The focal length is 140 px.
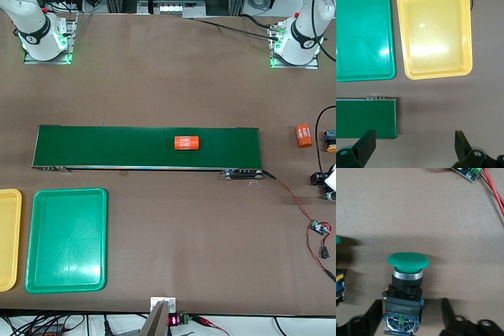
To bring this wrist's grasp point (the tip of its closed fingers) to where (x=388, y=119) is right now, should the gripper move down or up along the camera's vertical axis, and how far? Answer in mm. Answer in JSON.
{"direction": "down", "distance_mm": 74}

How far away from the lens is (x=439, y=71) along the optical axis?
0.549 meters

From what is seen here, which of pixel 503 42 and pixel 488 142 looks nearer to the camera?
pixel 503 42

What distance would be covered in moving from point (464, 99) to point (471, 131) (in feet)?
0.500

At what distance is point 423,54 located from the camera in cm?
54.3

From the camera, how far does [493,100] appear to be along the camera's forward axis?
22.24 inches

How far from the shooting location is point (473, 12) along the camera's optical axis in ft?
1.692

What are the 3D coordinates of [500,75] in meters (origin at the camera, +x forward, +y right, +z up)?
(0.548, 0.338, 0.037)

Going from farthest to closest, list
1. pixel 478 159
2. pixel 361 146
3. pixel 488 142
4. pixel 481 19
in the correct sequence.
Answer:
pixel 488 142 → pixel 481 19 → pixel 361 146 → pixel 478 159

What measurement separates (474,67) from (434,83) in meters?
0.175

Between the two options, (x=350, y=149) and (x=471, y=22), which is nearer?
(x=350, y=149)

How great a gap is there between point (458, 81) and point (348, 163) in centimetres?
50.8

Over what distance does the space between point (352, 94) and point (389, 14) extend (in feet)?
1.165

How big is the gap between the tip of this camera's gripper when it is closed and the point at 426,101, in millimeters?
409

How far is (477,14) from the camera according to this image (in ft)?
1.695

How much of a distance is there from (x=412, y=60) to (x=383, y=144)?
38.8 cm

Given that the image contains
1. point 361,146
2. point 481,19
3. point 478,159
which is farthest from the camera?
point 481,19

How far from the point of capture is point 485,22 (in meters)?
0.520

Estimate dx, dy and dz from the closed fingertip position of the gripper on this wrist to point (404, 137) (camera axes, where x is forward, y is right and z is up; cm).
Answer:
(43.2, -6.3, -17.4)

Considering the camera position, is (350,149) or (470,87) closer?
(350,149)

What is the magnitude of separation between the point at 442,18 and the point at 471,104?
0.370m

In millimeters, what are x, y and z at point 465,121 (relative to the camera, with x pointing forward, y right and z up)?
(581, 198, -164)

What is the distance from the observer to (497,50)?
0.534 meters

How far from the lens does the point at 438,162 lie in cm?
61.1

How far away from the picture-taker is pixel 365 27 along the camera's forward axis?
53.3cm

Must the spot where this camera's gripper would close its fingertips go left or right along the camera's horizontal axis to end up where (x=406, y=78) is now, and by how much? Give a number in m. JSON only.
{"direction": "left", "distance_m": 0.051}

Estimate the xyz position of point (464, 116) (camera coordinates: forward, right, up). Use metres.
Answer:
(0.577, 0.192, -0.139)
